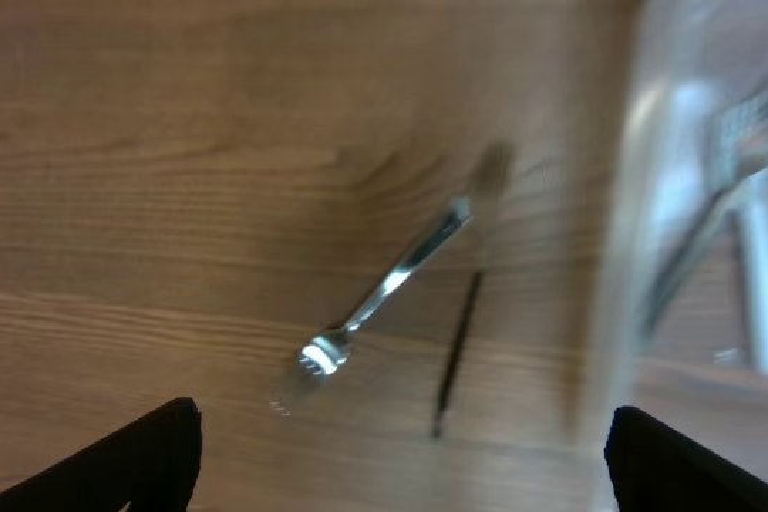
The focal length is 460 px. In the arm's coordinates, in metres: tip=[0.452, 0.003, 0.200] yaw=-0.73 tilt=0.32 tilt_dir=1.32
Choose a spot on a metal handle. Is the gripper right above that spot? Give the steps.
Metal handle: at (454, 219)
Where the gripper would land: (455, 254)
Error right in the image ≈ -0.002 m
Error up in the image ≈ 0.023 m
Image right, in the arm's axes = (cos(yaw), sin(yaw)) = (cos(-0.73), sin(-0.73)) = (0.745, -0.667)
Image up, in the arm's axes = (-sin(yaw), cos(yaw)) = (0.667, 0.745)
Move = error right × image right + error up × image up = -0.002 × (0.745, -0.667) + 0.023 × (0.667, 0.745) = (0.014, 0.018) m
Goal = tip + move = (0.452, 0.003) + (0.014, 0.018) = (0.466, 0.021) m
Distance to move = √(0.014² + 0.018²) = 0.023 m
Lined up (within 0.02 m)? 0.023 ≥ 0.02, so no
